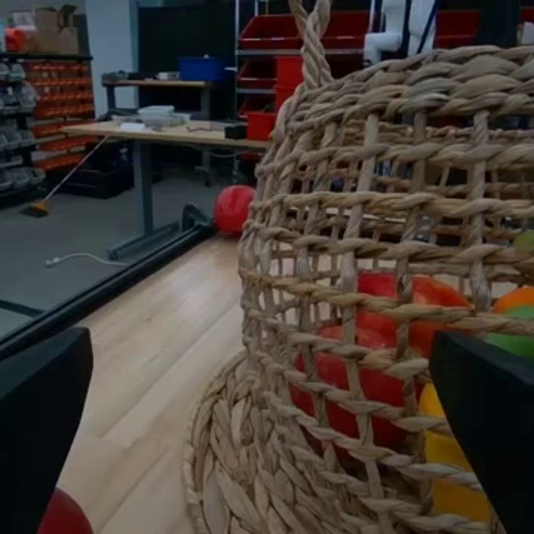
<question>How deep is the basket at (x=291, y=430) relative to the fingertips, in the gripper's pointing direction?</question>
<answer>Approximately 11 centimeters.</answer>
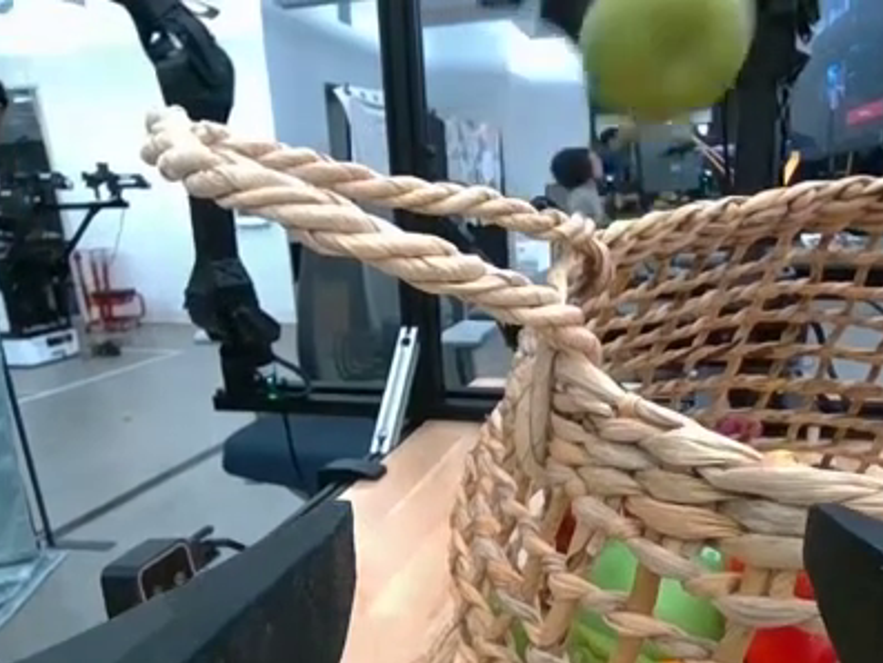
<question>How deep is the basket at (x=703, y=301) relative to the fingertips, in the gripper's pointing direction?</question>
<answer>Approximately 26 centimeters.</answer>
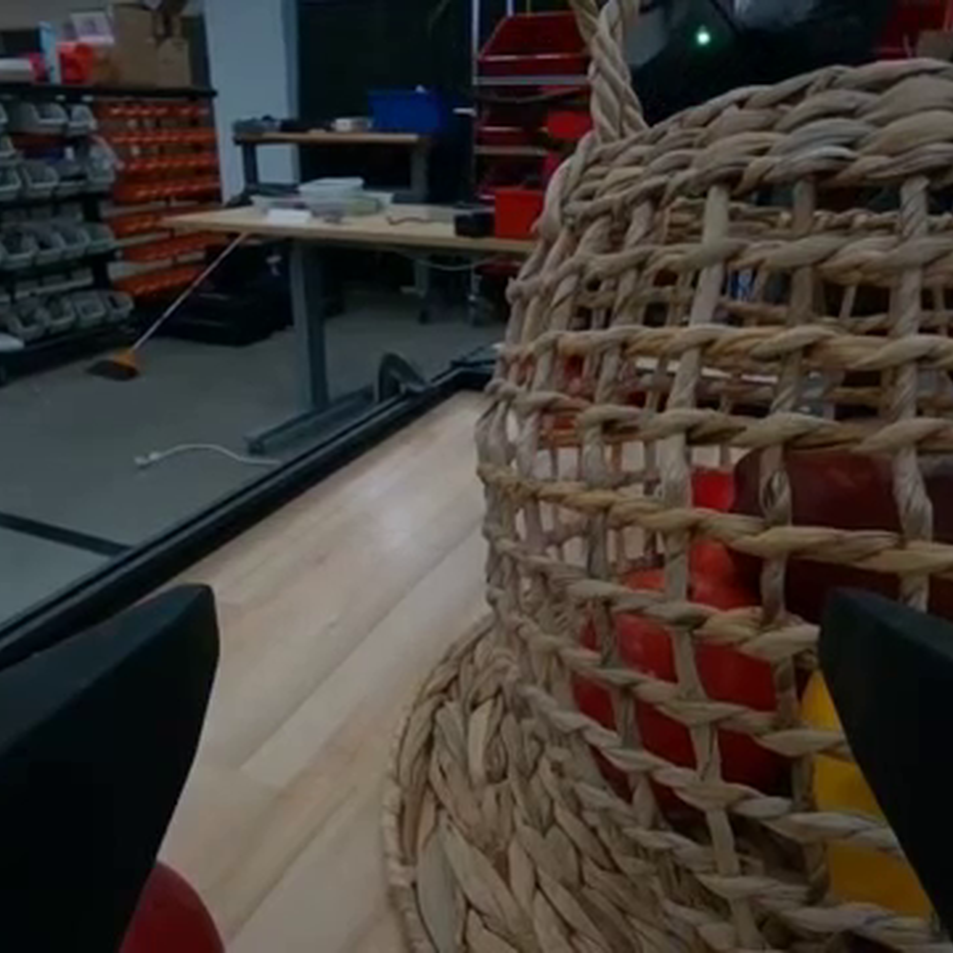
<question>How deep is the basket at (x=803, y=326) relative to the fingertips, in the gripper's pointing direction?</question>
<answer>Approximately 9 centimeters.</answer>
